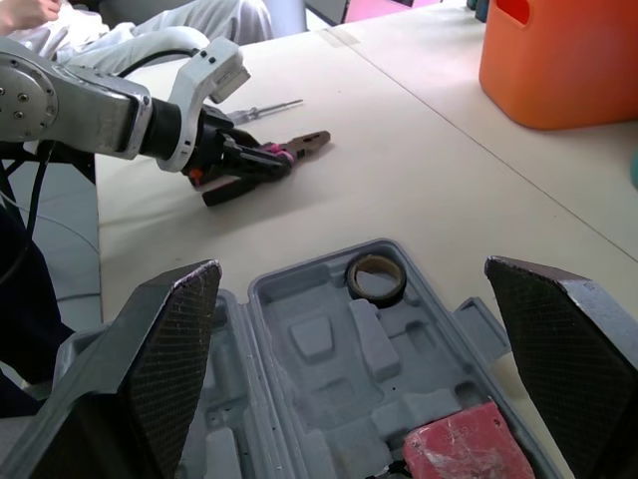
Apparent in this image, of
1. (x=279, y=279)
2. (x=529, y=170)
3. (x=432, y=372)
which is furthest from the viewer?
(x=529, y=170)

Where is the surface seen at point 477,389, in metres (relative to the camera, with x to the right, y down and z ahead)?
(0.092, 0.088, 0.225)

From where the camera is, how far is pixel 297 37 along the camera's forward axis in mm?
669

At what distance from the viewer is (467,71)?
1.714 ft

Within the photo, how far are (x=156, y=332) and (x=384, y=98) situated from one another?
48.1 centimetres

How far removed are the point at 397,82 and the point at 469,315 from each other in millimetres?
374

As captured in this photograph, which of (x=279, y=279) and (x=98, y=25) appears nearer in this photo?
(x=279, y=279)

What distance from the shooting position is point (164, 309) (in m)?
0.070

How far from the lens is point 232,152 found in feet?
1.148

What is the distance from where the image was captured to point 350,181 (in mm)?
384

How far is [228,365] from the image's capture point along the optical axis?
253mm

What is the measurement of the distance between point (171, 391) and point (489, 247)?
0.942 feet

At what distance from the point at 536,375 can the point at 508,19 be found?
1.388 feet

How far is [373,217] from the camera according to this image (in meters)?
0.344

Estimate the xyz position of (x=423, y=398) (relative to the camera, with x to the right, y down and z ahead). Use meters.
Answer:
(0.060, 0.091, 0.221)

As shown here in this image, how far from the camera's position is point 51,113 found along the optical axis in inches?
10.36

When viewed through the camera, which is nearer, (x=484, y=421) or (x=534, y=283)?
(x=534, y=283)

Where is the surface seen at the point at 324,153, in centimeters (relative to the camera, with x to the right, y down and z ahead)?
(0.8, -9.0, 42.1)

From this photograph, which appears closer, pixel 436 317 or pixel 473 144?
pixel 436 317

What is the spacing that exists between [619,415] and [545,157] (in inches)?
15.17

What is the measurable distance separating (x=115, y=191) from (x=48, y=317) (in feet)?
1.967

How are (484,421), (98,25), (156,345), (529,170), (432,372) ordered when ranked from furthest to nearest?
(98,25)
(529,170)
(432,372)
(484,421)
(156,345)

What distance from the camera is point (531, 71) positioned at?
1.262 ft
